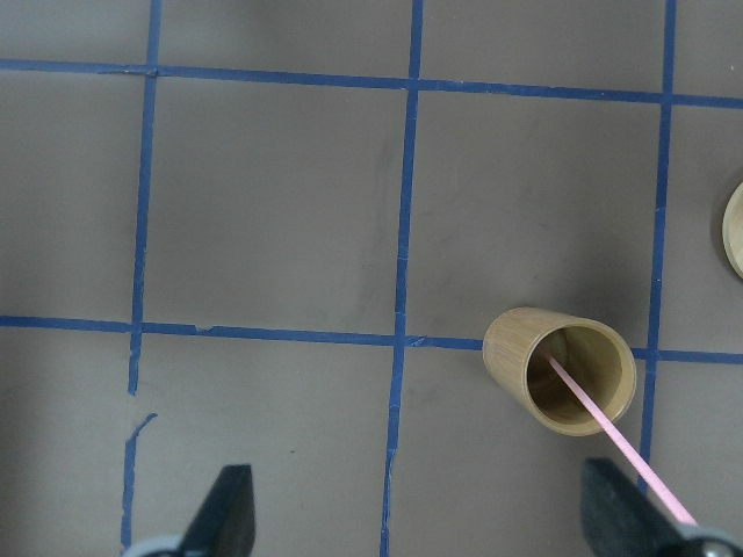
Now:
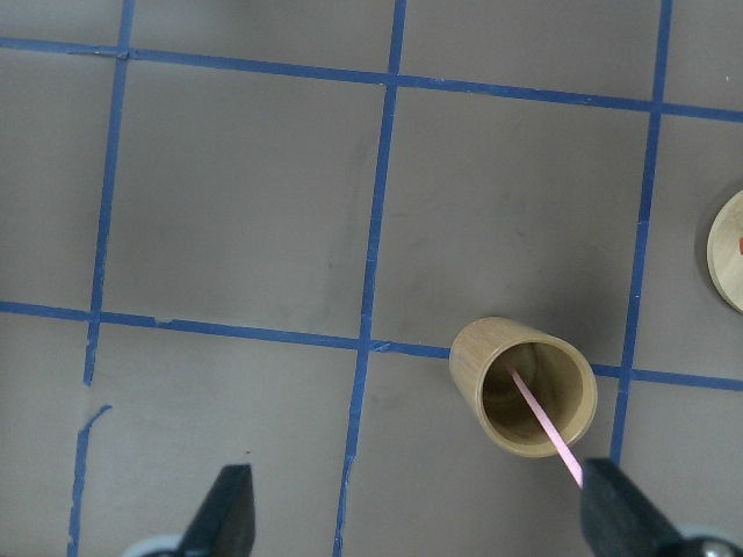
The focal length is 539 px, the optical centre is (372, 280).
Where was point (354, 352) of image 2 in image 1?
[390, 348]
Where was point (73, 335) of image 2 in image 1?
[117, 347]
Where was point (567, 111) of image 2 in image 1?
[582, 107]
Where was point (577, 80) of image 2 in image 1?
[590, 77]
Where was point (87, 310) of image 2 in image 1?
[129, 321]
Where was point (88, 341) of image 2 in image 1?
[131, 352]
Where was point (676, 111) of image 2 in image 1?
[685, 102]
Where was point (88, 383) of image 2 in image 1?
[133, 393]
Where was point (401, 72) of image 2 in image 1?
[421, 77]
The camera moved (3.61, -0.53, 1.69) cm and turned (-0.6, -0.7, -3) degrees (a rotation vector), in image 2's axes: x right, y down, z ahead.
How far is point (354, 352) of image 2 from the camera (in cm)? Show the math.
Match in image 1: (390, 348)
Lens distortion: small
With the camera's turn undone = (390, 348) rotated by (0.6, 0.7, 3) degrees = (393, 343)
Shift in x = 393 − 354 = 39 px
Pixels from centre = 393 − 372 = 21 px
Depth = (focal length × move right − pixels from centre × move ahead) ÷ shift = (539 × 3.61 − 21 × 1.69) ÷ 39 = (1945.79 − 35.49) ÷ 39 = 1910.3 ÷ 39 = 49.0 cm
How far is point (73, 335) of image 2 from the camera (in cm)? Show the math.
Match in image 1: (117, 347)
Lens distortion: small
With the camera's turn undone = (117, 347) rotated by (0.6, 0.7, 3) degrees = (122, 328)
Shift in x = 122 − 73 = 49 px
Pixels from centre = 122 − 372 = -250 px
Depth = (focal length × move right − pixels from centre × move ahead) ÷ shift = (539 × 3.61 − (-250) × 1.69) ÷ 49 = (1945.79 − (-422.5)) ÷ 49 = 2368.29 ÷ 49 = 48.3 cm
